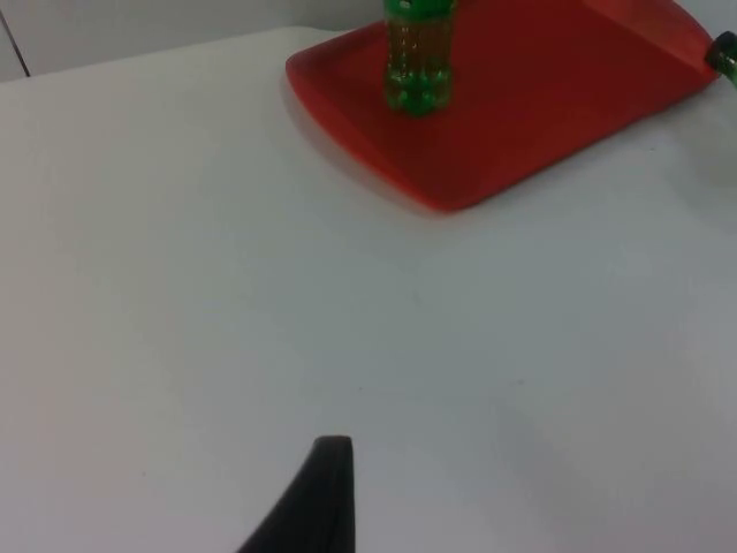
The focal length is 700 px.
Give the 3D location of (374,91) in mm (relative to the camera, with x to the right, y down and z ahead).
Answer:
(2, -184, 661)

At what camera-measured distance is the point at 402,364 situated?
472 millimetres

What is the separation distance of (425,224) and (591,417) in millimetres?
197

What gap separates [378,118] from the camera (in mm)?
633

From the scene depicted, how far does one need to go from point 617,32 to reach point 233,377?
530 mm

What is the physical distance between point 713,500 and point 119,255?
43.5cm

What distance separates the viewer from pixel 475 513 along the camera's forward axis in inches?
16.01

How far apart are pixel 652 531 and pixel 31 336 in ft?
1.359

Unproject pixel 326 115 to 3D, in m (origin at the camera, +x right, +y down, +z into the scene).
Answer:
(-0.040, -0.148, 0.605)

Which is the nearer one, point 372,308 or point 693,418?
point 693,418

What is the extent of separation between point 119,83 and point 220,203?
204 mm

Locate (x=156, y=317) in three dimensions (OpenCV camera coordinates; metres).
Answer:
(-0.153, 0.020, 0.500)

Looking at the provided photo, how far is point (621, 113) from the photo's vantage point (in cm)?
63.5

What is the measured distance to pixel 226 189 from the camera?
585 millimetres

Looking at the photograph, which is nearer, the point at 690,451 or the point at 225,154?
the point at 690,451

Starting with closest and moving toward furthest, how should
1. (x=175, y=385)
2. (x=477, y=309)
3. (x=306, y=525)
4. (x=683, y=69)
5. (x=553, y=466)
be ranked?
(x=306, y=525) < (x=553, y=466) < (x=175, y=385) < (x=477, y=309) < (x=683, y=69)

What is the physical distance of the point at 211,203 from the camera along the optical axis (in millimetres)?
574

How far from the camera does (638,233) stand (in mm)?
549

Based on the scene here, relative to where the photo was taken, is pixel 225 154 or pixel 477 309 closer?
pixel 477 309

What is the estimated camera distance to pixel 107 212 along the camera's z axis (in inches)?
22.37

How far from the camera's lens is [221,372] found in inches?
18.49

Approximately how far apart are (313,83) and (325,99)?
3.4 centimetres

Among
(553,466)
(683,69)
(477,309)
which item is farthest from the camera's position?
(683,69)
